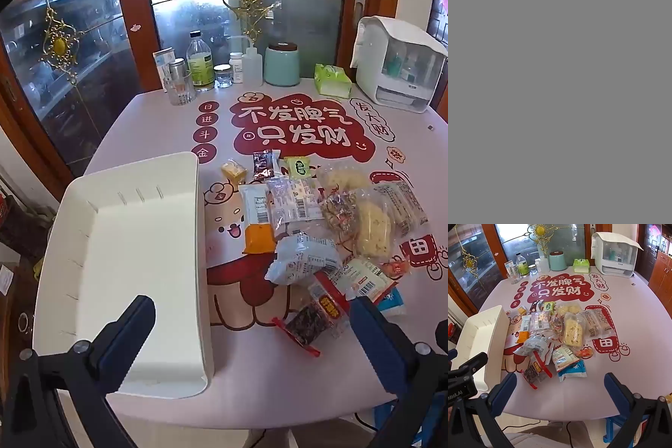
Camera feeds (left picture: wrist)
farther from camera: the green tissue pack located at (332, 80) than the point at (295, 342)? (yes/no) yes
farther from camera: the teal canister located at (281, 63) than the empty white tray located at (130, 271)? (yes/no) yes
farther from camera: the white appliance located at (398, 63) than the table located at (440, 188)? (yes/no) yes
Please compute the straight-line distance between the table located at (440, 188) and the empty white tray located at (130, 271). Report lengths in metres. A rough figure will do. About 0.64m, straight-line.
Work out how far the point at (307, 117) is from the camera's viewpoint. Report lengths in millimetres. About 499mm from the camera.
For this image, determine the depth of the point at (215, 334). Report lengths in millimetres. Looks like 271mm.
